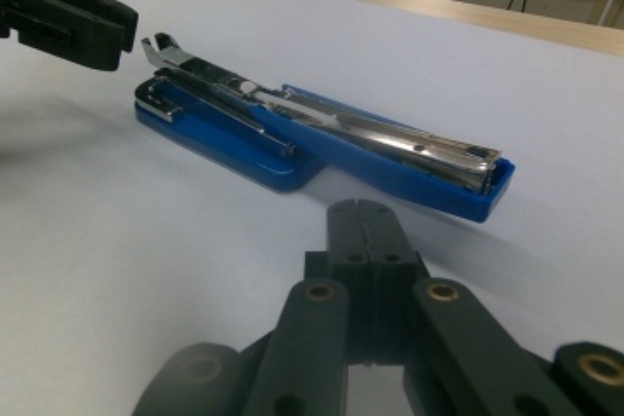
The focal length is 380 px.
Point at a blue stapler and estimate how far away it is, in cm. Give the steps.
Position in the image: (276, 134)
Endpoints: (299, 187), (330, 100)
Size in the image = sqrt((330 - 299)**2 + (187 - 100)**2) = 92 px
Real size ~ 4.2 cm
Depth = focal length * real size / size in the image = 380 * 4.2 / 92 = 17.3 cm
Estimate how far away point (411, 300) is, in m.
0.068
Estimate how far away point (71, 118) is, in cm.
23.9
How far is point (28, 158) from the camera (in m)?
0.213
